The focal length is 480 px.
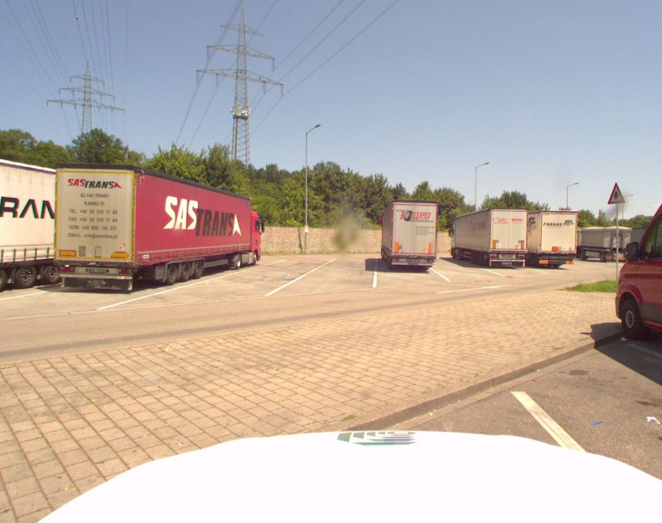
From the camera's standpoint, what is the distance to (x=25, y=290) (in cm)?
1675

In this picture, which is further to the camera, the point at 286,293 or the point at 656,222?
the point at 286,293

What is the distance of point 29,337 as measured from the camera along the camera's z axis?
8.74 m

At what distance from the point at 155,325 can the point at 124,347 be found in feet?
10.2

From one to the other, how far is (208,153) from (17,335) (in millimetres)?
40856

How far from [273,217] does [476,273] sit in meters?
27.3

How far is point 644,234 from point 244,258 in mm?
22845

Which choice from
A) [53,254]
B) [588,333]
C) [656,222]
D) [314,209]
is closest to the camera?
[656,222]

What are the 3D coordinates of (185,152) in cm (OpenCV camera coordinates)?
(-1381, -1036, 4747)

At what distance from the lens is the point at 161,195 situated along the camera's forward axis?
56.8ft

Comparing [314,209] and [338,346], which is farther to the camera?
[314,209]

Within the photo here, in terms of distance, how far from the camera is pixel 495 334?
7695 millimetres

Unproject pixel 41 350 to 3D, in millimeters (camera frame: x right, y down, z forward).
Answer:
(-4153, 1274, 7415)

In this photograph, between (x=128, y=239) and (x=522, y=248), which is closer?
(x=128, y=239)

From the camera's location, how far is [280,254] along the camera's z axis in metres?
46.6

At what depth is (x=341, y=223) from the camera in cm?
5597

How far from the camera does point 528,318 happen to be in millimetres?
9295

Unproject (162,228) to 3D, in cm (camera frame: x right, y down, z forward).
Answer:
(-586, -117, 1753)

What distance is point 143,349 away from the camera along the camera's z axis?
675 cm

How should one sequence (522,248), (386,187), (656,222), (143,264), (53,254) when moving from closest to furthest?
(656,222), (143,264), (53,254), (522,248), (386,187)

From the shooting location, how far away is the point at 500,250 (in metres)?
31.1

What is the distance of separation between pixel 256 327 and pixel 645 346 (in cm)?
655

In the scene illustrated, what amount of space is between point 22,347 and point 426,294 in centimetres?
1083
